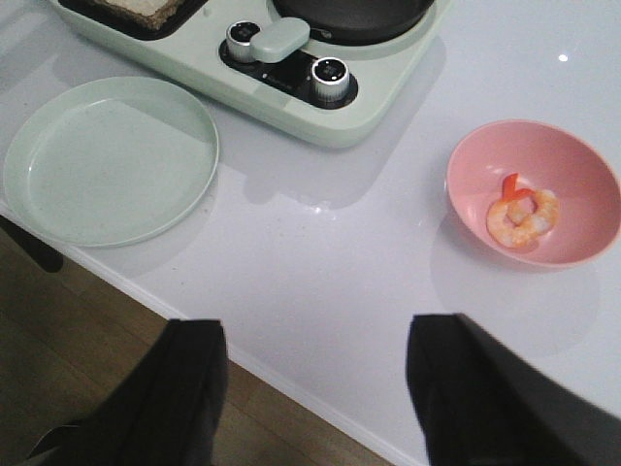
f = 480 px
**Question:** The spot at (470, 202) is how far from the camera?
**Answer:** About 0.418 metres

**Question:** For the spot at (318, 360) and the spot at (185, 32), whose distance to the camera is larger?
**Answer:** The spot at (185, 32)

**Question:** I want to know how far the spot at (555, 209) is from the camera.
**Answer:** About 0.408 metres

**Question:** Work out how far the spot at (68, 86) is from the camera's viewpoint.
**Answer:** About 0.491 metres

**Question:** Is the spot at (329, 119) in excess of 0.2 metres from the lens? Yes or no?
**Answer:** Yes

